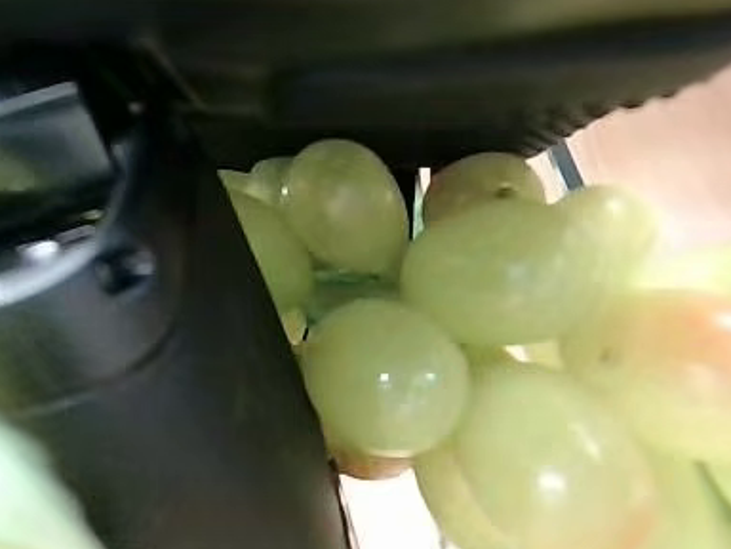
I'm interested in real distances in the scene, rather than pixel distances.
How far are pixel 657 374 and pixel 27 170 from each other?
0.09 m

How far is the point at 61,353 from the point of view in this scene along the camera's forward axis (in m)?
0.05

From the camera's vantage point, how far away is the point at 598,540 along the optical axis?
8.2 centimetres

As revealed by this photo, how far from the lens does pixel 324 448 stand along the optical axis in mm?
80

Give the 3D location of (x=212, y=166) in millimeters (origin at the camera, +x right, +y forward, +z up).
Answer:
(-18, 66, 12)

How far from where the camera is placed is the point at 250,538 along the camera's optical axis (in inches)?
2.62

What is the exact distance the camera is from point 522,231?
0.08m

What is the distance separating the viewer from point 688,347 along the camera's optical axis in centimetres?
8.6

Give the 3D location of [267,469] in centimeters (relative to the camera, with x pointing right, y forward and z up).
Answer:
(-1.2, 6.6, -2.4)

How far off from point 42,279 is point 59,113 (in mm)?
14

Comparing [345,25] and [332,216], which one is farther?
[332,216]

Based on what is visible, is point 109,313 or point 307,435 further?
point 307,435

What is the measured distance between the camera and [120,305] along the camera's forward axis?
0.05 metres

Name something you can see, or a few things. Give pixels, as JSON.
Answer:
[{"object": "grapes", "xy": [537, 410]}]

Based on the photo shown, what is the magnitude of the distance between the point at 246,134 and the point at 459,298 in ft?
0.12

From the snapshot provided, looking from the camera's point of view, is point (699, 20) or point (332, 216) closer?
point (699, 20)

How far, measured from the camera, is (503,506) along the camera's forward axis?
8.3 centimetres

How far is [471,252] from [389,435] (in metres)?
0.03
